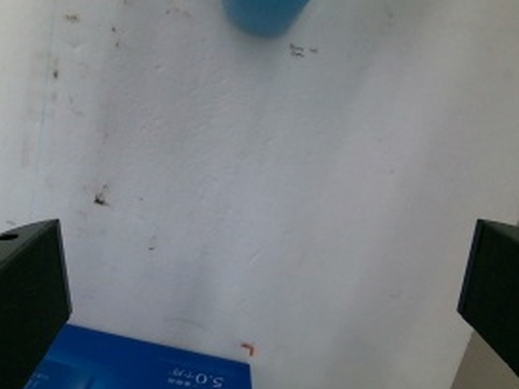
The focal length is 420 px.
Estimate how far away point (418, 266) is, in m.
0.27
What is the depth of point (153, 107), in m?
0.24
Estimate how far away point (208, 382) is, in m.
0.25
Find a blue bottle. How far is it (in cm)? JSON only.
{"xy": [262, 20], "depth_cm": 22.8}
